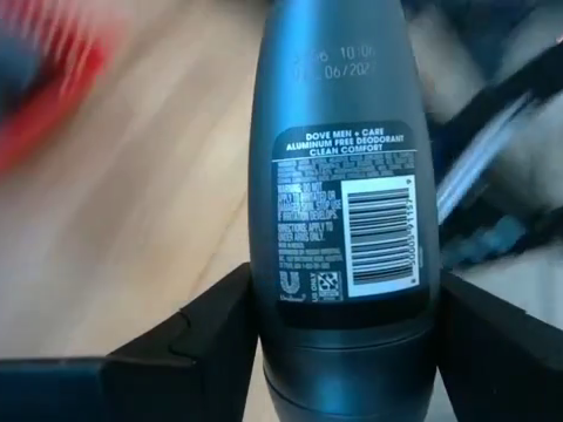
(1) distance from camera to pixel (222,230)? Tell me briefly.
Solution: Maybe 26.4 cm.
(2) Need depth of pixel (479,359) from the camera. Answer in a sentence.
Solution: I'd say 7.2 cm.
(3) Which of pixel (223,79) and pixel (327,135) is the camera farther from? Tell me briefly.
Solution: pixel (223,79)
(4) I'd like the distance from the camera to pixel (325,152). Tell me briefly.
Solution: Estimated at 7.7 cm.
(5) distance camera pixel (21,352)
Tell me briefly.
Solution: Depth: 19.4 cm.
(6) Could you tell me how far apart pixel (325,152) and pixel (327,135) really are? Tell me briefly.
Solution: Around 0.4 cm.
